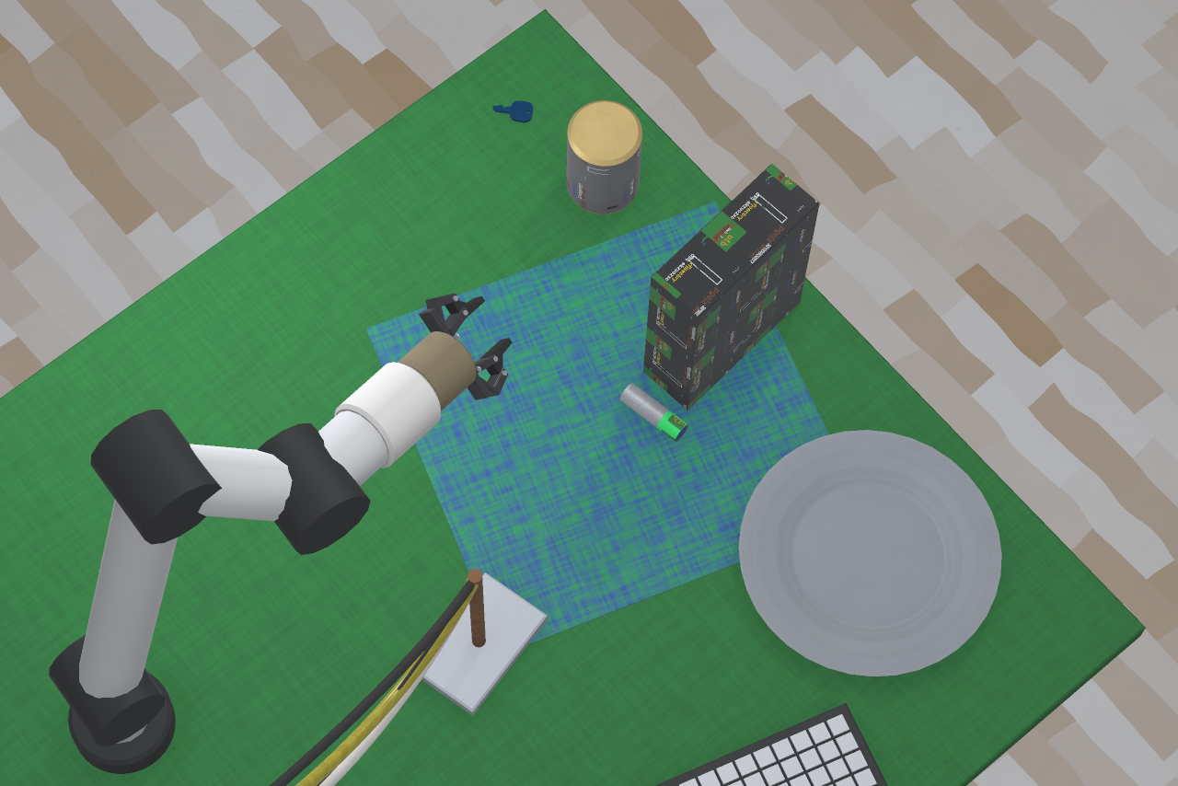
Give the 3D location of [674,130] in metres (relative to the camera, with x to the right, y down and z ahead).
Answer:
(0.117, -0.361, 3.846)

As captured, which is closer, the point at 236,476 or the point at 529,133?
the point at 236,476

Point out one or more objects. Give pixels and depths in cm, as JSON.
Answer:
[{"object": "plate", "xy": [870, 553], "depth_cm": 269.6}, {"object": "box", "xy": [729, 286], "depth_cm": 257.7}]

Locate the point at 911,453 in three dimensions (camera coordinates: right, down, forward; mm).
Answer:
(314, 59, 2729)

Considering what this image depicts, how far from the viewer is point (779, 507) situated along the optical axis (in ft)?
8.880

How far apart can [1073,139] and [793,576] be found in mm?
1363

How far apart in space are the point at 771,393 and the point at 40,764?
78.8cm

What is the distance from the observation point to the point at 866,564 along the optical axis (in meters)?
2.692

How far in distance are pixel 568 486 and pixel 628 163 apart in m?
0.325

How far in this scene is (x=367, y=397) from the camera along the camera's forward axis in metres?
2.303

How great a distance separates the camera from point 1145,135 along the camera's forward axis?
385.5cm

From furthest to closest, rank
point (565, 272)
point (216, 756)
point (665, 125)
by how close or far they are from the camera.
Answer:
1. point (665, 125)
2. point (565, 272)
3. point (216, 756)

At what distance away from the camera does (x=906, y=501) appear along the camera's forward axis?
2.719 meters

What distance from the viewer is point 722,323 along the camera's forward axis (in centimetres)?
264.0

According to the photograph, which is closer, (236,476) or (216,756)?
(236,476)

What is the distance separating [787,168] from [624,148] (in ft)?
3.608

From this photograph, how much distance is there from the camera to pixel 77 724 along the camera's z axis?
258.3 cm

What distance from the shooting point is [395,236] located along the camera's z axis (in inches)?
111.52
